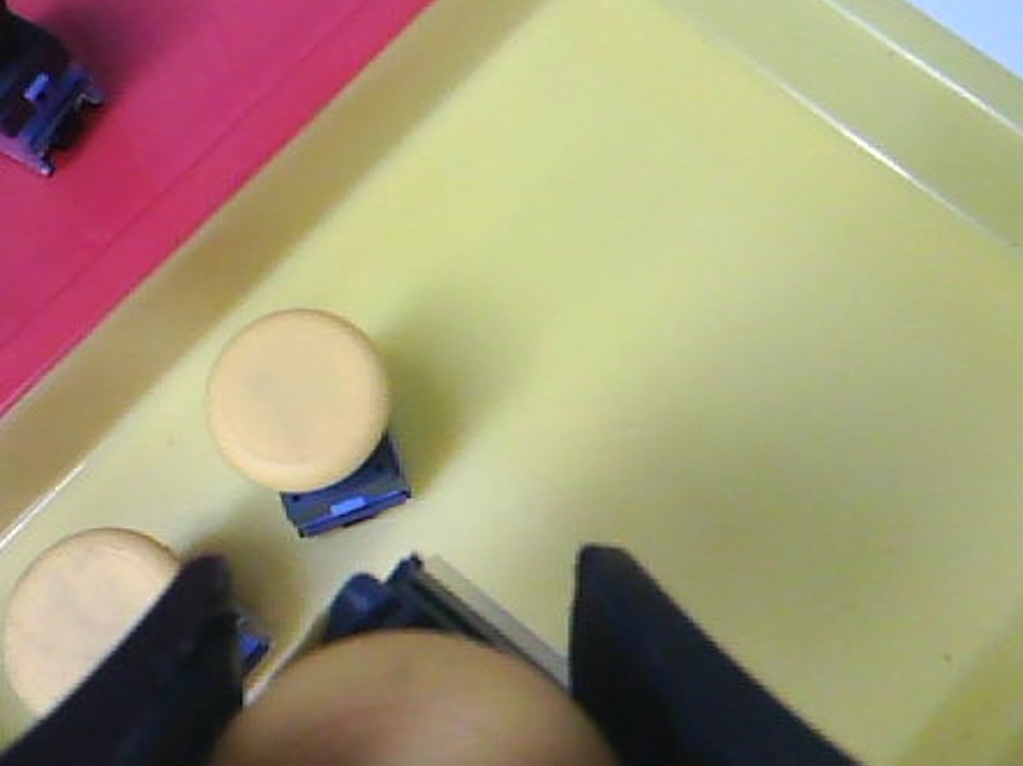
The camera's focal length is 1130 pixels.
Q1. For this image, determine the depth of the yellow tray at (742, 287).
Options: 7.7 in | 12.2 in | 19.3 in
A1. 12.2 in

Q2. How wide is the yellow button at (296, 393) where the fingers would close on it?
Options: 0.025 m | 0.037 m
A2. 0.037 m

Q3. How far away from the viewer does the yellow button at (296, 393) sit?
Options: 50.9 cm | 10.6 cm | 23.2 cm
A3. 23.2 cm

